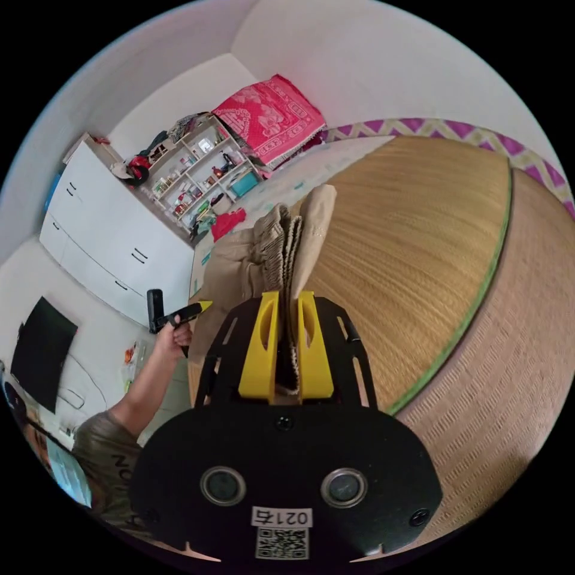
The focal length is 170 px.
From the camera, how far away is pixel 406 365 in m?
0.267

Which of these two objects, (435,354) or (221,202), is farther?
(221,202)

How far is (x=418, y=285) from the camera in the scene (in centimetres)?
32.9

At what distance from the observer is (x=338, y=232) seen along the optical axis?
1.875ft

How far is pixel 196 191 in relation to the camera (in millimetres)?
1631

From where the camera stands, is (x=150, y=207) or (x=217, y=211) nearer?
(x=150, y=207)

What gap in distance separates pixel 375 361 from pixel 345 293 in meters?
0.190

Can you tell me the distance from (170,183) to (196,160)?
1.293 feet

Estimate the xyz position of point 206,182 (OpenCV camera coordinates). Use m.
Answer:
(-0.940, -1.258, 1.568)

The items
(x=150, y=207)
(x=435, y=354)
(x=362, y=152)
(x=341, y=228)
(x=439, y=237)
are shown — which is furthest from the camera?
(x=150, y=207)

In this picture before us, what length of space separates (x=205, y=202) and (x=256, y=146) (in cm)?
94.2

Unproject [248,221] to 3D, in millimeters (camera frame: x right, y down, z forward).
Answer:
(-305, -533, 1168)

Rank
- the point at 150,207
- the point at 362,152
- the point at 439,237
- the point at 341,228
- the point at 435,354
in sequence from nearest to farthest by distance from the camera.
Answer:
1. the point at 435,354
2. the point at 439,237
3. the point at 341,228
4. the point at 362,152
5. the point at 150,207

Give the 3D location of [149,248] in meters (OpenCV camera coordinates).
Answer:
(-1.436, -0.463, 1.366)

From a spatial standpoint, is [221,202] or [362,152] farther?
[221,202]

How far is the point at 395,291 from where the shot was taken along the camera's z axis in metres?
0.357

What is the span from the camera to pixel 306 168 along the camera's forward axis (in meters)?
1.186

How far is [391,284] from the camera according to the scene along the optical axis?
37.2 cm

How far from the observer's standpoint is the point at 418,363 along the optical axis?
0.255 metres

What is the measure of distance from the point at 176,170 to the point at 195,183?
0.983ft

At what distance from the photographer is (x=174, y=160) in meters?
1.314

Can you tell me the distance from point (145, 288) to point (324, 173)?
2.088 metres

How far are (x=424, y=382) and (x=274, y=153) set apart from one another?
1985 millimetres
